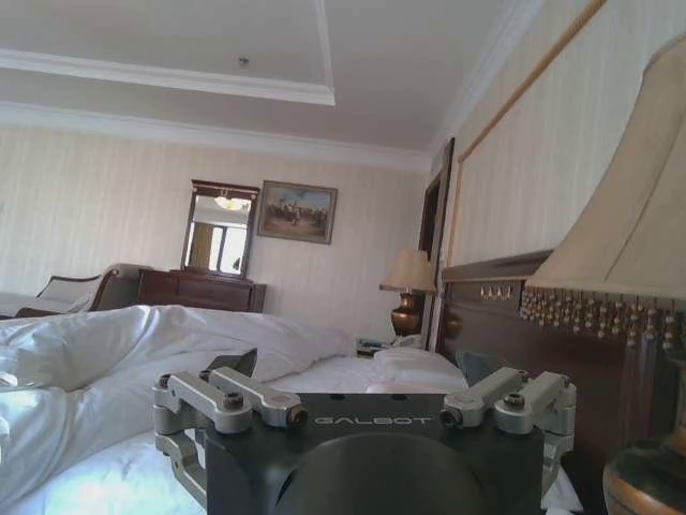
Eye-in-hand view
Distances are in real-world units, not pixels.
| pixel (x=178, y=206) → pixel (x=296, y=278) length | 5.0 ft |
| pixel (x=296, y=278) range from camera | 14.7 ft |
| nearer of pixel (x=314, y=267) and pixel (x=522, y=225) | Pixel (x=522, y=225) |
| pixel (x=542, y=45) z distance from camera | 5.5 ft |
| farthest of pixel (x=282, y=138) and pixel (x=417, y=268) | Pixel (x=282, y=138) |
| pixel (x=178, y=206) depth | 15.0 ft |
